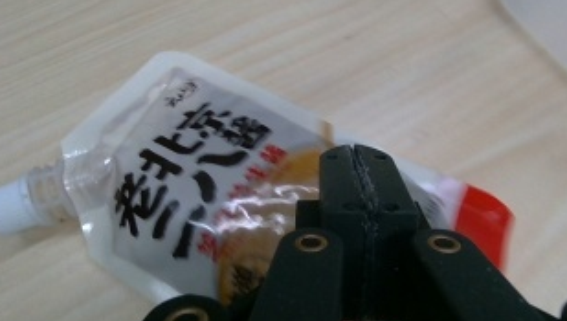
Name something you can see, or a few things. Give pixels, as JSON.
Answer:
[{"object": "spouted pouch", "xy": [195, 182]}]

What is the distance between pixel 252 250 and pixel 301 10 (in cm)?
12.6

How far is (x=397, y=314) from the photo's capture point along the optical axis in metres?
0.08

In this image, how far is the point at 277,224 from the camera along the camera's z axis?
0.390ft

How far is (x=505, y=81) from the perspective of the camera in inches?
6.68

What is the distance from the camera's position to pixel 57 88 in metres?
0.18

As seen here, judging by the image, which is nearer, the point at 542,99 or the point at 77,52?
the point at 542,99

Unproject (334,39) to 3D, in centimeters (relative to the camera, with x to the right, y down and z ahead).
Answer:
(2.4, -5.7, 18.4)

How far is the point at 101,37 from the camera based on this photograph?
0.19 m

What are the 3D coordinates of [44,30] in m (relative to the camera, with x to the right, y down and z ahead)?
(-0.113, -0.062, 0.198)

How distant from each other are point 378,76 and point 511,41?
6.7 centimetres

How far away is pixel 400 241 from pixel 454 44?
0.14 m

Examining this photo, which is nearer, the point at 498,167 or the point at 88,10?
the point at 498,167

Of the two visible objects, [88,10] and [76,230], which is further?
[88,10]

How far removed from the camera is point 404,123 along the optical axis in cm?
16.5

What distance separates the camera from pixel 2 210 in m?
0.16

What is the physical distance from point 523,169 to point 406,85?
60 millimetres

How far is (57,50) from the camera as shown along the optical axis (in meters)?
0.19
